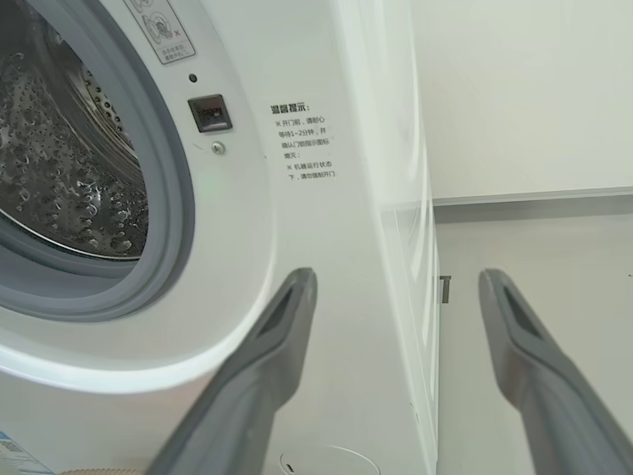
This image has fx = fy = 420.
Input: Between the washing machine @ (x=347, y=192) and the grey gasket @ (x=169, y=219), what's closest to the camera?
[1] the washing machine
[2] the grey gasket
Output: 1
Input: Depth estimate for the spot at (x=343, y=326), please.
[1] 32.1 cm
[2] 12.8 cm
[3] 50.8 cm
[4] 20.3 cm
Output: 1
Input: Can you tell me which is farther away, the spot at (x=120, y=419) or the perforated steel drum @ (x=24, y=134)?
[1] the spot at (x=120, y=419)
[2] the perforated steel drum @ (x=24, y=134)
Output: 2
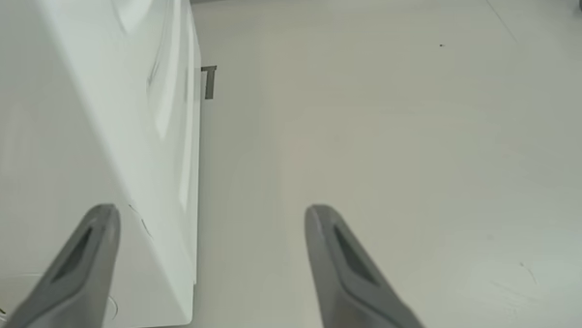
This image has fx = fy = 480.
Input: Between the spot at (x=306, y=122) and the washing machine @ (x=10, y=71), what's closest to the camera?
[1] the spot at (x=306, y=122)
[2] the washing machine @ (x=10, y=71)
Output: 2
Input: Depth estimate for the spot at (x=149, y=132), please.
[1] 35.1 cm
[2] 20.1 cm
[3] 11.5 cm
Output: 1
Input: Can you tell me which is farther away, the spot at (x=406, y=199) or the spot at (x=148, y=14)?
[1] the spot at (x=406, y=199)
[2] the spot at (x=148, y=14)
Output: 1
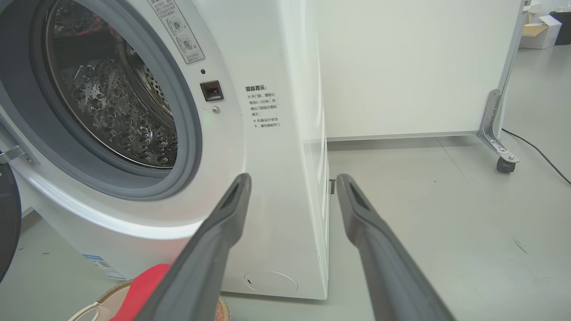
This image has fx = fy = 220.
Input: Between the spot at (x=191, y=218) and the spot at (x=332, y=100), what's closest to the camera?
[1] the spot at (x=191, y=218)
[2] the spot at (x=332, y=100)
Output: 1
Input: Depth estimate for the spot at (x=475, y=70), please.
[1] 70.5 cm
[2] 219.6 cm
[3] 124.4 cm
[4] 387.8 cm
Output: 1
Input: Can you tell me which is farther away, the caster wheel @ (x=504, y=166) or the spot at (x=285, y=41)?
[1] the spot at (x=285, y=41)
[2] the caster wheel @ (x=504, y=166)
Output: 2
